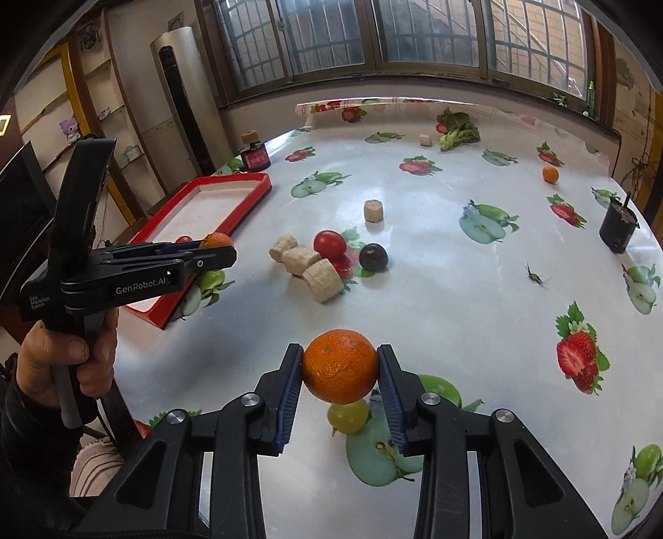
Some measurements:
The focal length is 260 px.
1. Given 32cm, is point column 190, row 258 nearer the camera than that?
yes
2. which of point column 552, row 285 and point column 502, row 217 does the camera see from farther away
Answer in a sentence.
Of point column 552, row 285 and point column 502, row 217, the one with the larger depth is point column 502, row 217.
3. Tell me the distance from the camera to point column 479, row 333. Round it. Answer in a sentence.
The camera is separated from point column 479, row 333 by 19cm.
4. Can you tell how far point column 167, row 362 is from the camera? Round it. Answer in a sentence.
As far as I can tell, point column 167, row 362 is 22cm from the camera.
